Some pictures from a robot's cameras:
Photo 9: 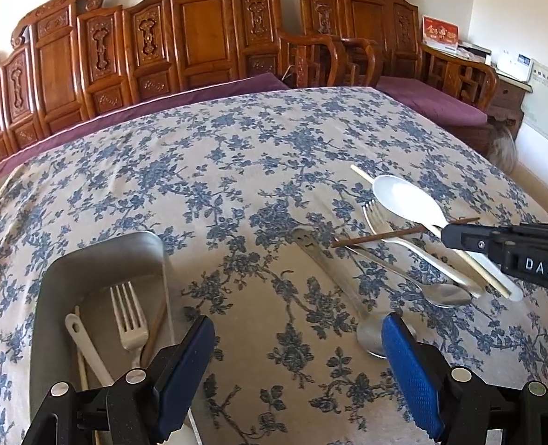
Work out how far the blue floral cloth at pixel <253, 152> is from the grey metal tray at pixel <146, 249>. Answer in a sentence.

The blue floral cloth at pixel <253, 152> and the grey metal tray at pixel <146, 249> are 9.5 inches apart.

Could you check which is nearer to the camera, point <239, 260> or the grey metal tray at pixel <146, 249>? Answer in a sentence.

Weighing point <239, 260> against the grey metal tray at pixel <146, 249> for camera distance, the nearer is the grey metal tray at pixel <146, 249>.

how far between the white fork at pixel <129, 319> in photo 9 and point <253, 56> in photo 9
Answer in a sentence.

Measured in 3D, the distance from the white fork at pixel <129, 319> in photo 9 to point <253, 56> in photo 9 is 49.0 inches.

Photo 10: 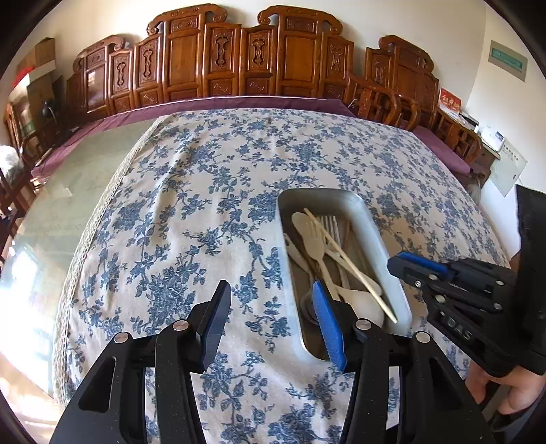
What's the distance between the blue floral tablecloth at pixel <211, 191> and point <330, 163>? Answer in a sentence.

The blue floral tablecloth at pixel <211, 191> and point <330, 163> are 9.9 inches apart.

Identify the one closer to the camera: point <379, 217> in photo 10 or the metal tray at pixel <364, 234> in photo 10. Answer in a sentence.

Looking at point <379, 217> in photo 10 and the metal tray at pixel <364, 234> in photo 10, what sits nearer the lens is the metal tray at pixel <364, 234> in photo 10.

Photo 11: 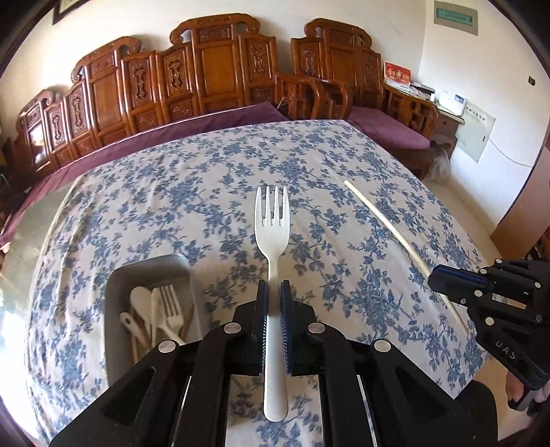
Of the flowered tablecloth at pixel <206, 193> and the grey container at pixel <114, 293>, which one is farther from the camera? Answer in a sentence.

Of the grey container at pixel <114, 293> and the flowered tablecloth at pixel <206, 193>, the more distant from the viewpoint is the flowered tablecloth.

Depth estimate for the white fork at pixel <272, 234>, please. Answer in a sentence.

The distance from the camera to the white fork at pixel <272, 234> is 5.8 inches.

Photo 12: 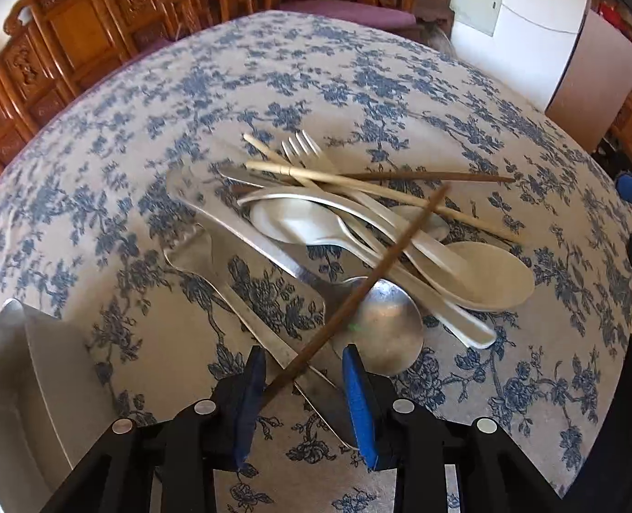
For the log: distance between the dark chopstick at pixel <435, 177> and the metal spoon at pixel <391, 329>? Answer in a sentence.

The direct distance between the dark chopstick at pixel <435, 177> and the metal spoon at pixel <391, 329> works out to 4.6 inches.

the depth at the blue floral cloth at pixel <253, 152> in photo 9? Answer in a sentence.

The blue floral cloth at pixel <253, 152> in photo 9 lies at roughly 16.4 inches from the camera.

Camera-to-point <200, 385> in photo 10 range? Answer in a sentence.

Seen from the camera, point <200, 385> in photo 10 lies at a depth of 6.4 inches.

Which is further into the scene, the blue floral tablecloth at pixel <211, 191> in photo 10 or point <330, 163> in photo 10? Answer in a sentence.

As for the blue floral tablecloth at pixel <211, 191> in photo 10 and point <330, 163> in photo 10, the farther away is point <330, 163> in photo 10.

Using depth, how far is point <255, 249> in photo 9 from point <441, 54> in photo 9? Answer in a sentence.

The distance separating point <255, 249> in photo 9 and point <441, 54> in photo 9 is roughly 59.7 inches.

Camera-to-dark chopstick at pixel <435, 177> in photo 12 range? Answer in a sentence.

Measured from the camera, the dark chopstick at pixel <435, 177> in photo 12 is 7.2 inches away.

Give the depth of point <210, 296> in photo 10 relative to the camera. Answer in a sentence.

Seen from the camera, point <210, 296> in photo 10 lies at a depth of 9.0 inches.

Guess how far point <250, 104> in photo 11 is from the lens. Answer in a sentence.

From where the picture was taken, point <250, 104> in photo 11 is about 44.1 inches away.

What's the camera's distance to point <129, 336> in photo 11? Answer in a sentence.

The depth at point <129, 336> in photo 11 is 7.7 inches.

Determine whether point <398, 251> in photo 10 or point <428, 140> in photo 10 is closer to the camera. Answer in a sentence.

Looking at point <398, 251> in photo 10 and point <428, 140> in photo 10, what sits nearer the lens is point <398, 251> in photo 10.

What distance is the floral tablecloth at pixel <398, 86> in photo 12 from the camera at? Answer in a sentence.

The range from the camera to the floral tablecloth at pixel <398, 86> in photo 12 is 9.7 inches.

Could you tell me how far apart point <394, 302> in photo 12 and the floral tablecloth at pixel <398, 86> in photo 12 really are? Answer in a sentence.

The segment joining point <394, 302> in photo 12 and the floral tablecloth at pixel <398, 86> in photo 12 has a length of 9.3 inches.

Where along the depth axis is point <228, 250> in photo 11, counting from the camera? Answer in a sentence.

The estimated depth of point <228, 250> in photo 11 from the camera is 11.8 inches.

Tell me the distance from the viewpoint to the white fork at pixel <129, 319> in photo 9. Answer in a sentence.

From where the picture was taken, the white fork at pixel <129, 319> in photo 9 is about 8.1 inches away.

